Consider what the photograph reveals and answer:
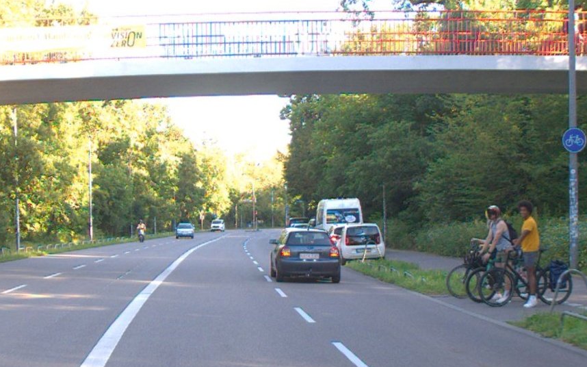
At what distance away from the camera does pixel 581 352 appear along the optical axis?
45.6 ft

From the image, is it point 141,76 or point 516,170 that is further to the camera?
point 516,170

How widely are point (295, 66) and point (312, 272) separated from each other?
6.59 m

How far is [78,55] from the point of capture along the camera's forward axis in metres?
35.0

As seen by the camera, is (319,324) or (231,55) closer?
(319,324)

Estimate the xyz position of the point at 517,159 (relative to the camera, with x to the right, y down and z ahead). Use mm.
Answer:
(8745, -879, 44101)

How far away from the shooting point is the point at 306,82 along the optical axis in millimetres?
32813

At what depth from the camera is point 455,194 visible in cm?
4713

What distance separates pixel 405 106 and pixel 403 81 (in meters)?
23.7

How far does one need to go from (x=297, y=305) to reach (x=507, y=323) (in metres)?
4.72

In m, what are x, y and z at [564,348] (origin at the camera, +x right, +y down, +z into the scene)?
(3.44, 2.00, 14.34)

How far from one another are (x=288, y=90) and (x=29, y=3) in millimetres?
37515

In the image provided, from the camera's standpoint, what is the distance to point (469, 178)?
142 feet

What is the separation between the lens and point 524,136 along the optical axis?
43823 mm

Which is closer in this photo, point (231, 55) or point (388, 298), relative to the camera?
point (388, 298)

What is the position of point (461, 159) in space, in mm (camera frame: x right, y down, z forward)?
(6545, -883, 43845)

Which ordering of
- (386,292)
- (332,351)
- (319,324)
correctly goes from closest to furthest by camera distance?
(332,351), (319,324), (386,292)

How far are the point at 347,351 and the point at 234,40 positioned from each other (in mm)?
19599

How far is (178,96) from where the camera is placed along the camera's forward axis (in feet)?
110

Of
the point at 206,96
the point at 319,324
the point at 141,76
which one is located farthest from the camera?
the point at 206,96

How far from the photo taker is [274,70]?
3190 cm

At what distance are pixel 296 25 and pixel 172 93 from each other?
418 cm

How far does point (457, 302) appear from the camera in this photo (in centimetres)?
2170
